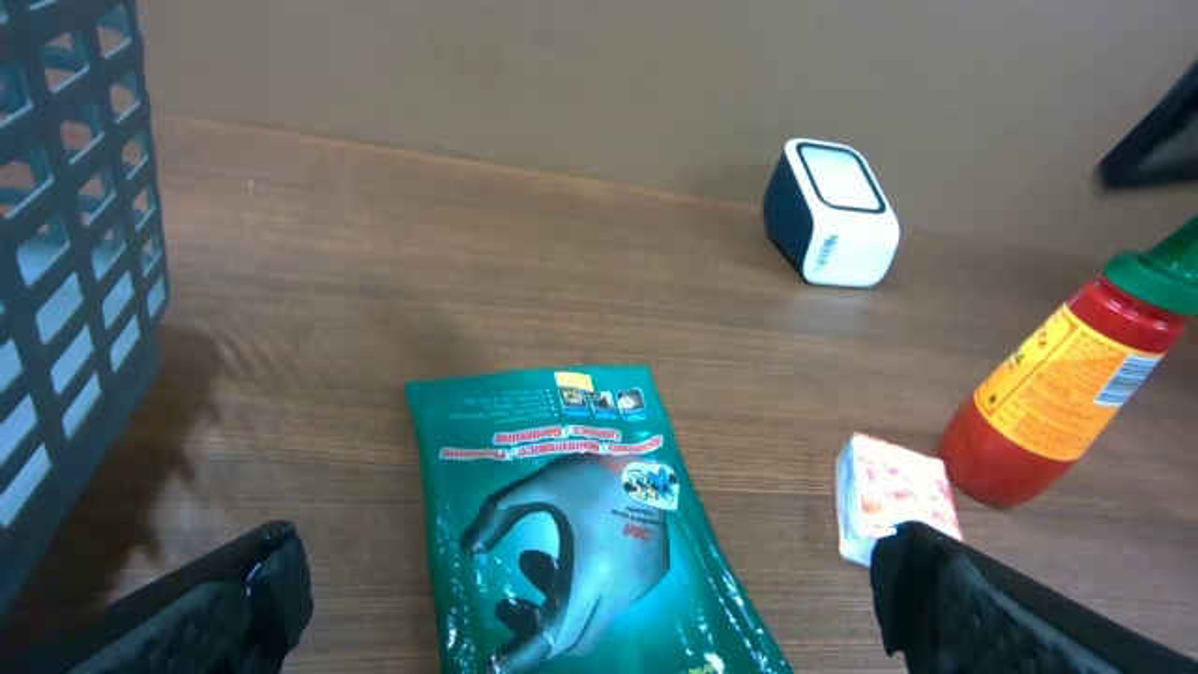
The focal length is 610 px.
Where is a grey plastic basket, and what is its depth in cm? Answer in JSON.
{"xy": [85, 289], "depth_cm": 21.3}
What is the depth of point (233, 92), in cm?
53.6
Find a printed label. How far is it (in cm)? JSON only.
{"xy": [1051, 399], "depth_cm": 30.9}
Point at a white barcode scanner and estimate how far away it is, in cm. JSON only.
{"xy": [830, 216], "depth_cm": 50.5}
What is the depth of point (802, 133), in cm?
60.6
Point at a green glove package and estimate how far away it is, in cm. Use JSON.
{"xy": [584, 583], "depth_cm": 24.4}
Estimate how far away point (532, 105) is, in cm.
56.7
